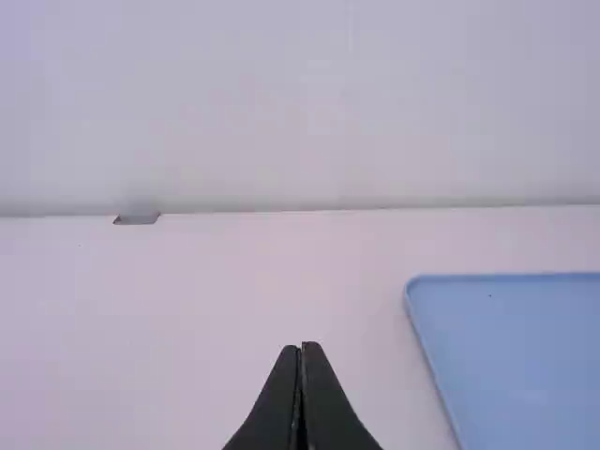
- depth reading for pixel (181, 54): 48.6 centimetres
- pixel (351, 412) to pixel (310, 230) dist: 47.3 centimetres
- pixel (351, 412) depth value: 5.9 centimetres
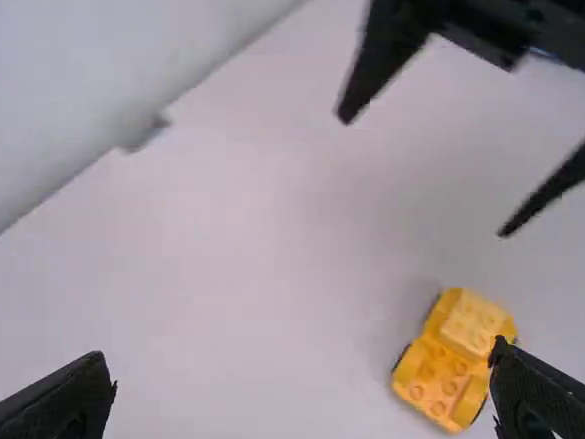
- depth reading for pixel (443, 197): 37.1 centimetres
- pixel (408, 196) to pixel (553, 340) dist: 16.8 centimetres
- pixel (175, 145) depth value: 45.8 centimetres
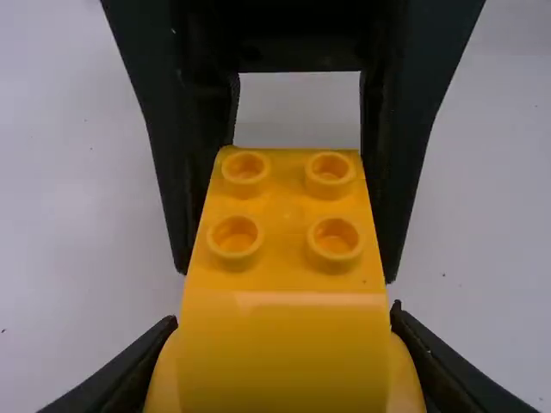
- depth reading for pixel (256, 219): 6.0 centimetres
- pixel (438, 258) to pixel (269, 225) dist: 8.7 centimetres
- pixel (439, 131) depth value: 17.7 centimetres
